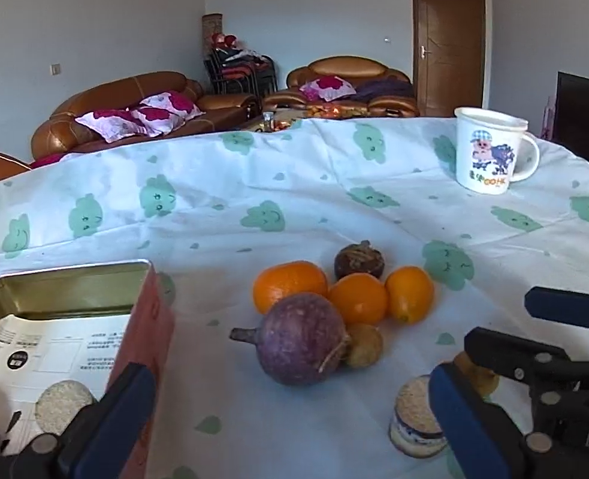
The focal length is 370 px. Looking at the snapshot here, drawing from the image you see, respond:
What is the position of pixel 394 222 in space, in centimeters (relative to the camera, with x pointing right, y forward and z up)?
(9.5, 34.2, 1.7)

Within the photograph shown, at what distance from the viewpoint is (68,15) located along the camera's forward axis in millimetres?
2177

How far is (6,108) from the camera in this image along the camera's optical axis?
1865 millimetres

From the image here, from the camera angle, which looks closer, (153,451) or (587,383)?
(587,383)

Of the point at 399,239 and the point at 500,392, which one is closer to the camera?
the point at 500,392

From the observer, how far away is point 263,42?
13.609 feet

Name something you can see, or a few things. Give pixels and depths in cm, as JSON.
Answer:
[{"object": "pink tin", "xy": [142, 336], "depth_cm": 18.0}]

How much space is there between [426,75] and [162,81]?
2997 mm

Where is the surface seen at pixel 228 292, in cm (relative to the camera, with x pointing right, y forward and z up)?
(-4.8, 26.4, -3.8)

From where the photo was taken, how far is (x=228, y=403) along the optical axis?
180 mm

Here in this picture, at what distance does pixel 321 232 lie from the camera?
0.340 m

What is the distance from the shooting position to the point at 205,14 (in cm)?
410.9

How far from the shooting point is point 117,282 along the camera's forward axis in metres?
0.232

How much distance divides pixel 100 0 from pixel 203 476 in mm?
3686

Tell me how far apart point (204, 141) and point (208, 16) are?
4.754 m

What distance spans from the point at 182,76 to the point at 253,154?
3645 millimetres

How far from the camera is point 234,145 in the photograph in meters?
0.441

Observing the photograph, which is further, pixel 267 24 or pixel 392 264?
pixel 267 24
